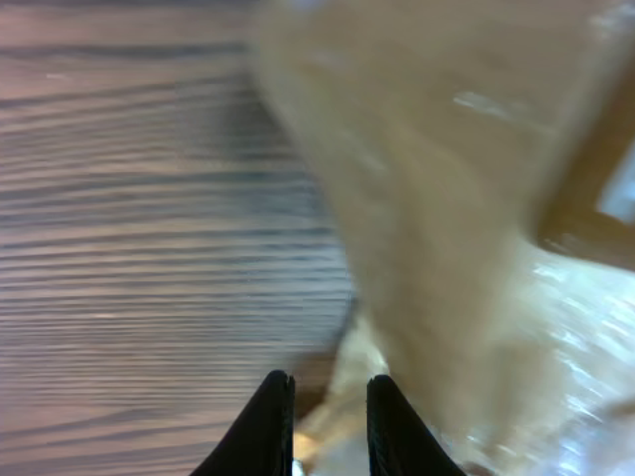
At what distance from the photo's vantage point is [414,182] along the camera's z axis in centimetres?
10.1

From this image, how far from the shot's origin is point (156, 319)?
0.136 m

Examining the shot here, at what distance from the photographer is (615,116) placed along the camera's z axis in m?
0.085

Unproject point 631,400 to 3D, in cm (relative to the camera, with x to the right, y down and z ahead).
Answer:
(9.5, 4.9, 12.5)

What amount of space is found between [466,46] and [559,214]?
4.4 cm

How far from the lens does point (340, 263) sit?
4.58 inches

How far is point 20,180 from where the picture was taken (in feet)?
0.373

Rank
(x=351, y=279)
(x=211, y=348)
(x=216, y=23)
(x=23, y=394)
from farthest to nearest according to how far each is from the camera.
(x=23, y=394) > (x=211, y=348) > (x=351, y=279) > (x=216, y=23)

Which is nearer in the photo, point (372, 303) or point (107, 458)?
point (372, 303)

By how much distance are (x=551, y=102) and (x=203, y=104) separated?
7.4 cm

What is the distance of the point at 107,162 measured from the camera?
10.8 centimetres

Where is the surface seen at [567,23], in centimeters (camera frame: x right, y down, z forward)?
(4.8, -4.1, 7.9)

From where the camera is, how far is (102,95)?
98mm

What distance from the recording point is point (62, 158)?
0.109m

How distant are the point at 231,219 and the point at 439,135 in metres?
0.055

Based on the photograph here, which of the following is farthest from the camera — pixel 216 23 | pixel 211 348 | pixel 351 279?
pixel 211 348

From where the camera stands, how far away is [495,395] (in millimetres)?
129

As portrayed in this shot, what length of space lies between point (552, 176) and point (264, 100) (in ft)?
0.217

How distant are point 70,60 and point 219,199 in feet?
0.141

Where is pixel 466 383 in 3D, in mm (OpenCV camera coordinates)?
(45, 44, 128)

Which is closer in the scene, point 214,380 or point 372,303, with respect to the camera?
point 372,303

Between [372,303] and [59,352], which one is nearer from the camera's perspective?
[372,303]

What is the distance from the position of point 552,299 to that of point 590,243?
0.019 metres
